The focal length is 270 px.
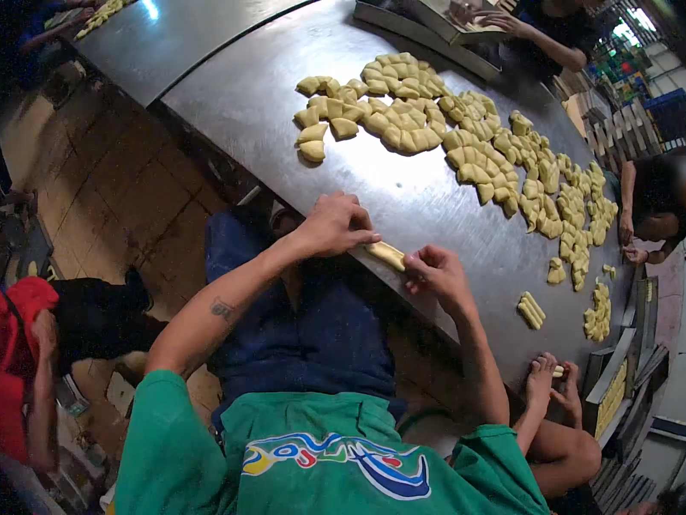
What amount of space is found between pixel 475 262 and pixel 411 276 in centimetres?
14.7

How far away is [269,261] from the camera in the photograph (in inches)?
12.24

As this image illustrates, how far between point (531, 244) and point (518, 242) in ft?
0.158

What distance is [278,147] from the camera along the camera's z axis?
402mm

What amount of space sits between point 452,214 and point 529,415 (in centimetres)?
47.0

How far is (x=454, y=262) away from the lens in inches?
14.66

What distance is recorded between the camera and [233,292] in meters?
0.284

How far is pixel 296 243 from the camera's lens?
329mm

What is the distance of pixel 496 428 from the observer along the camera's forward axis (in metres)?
0.263

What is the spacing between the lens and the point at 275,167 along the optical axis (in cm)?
39.7

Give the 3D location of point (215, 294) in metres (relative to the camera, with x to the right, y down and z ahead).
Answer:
(-0.147, 0.041, 0.275)

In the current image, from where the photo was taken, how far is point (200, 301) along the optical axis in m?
0.268

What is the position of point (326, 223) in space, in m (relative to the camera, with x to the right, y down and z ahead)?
(-0.021, -0.044, 0.340)

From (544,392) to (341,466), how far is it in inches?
19.76

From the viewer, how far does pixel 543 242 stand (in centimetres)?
50.7

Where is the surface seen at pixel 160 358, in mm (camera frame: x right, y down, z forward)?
(-209, 111, 231)
